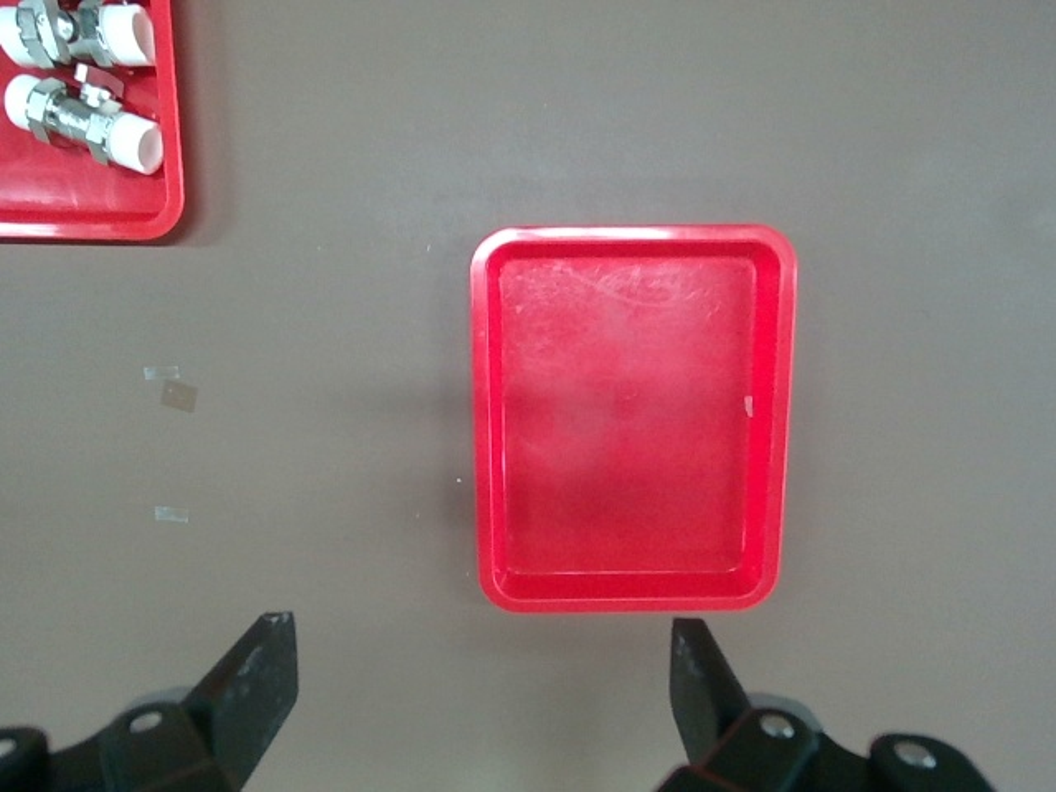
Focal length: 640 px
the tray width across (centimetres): 26.6
